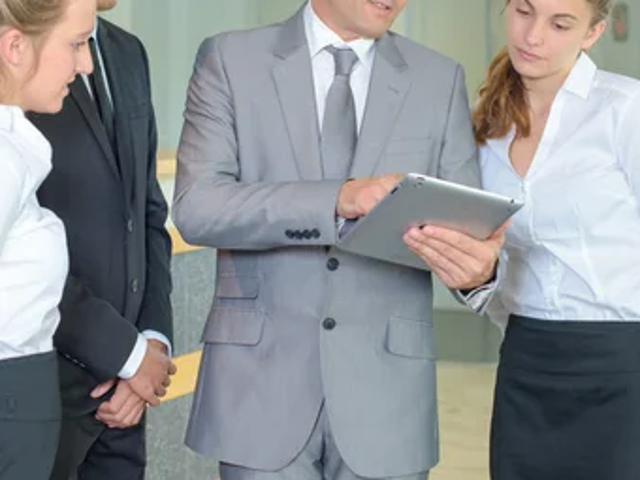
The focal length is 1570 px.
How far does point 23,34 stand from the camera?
233cm

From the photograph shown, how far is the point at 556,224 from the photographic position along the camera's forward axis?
3.16 meters

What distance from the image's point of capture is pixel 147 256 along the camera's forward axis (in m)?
3.19

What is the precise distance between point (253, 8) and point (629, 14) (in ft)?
11.7

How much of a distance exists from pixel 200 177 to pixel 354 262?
12.5 inches

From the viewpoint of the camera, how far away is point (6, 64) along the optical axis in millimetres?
2323

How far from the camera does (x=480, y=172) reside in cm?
308

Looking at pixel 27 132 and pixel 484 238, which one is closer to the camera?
pixel 27 132

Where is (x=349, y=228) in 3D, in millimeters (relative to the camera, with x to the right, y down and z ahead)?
(50, -20, 2706)

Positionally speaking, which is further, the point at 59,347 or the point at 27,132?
the point at 59,347

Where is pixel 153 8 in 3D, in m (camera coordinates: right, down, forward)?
(-1.47, -2.04, 13.74)

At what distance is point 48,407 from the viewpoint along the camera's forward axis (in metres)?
2.33

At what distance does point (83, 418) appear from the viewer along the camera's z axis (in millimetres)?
2938

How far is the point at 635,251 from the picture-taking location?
125 inches

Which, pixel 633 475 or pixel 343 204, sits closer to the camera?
pixel 343 204

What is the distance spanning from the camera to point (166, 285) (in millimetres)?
3207

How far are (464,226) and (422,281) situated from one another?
0.90 ft

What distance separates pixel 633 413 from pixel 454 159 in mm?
670

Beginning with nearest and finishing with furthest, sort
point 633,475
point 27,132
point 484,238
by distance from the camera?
point 27,132
point 484,238
point 633,475

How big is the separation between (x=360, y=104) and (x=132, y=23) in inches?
427

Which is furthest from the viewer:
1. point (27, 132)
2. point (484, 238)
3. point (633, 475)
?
point (633, 475)

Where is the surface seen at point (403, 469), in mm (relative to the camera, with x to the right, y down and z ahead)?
(150, 411, 2826)

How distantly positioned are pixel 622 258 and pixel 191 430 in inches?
36.5
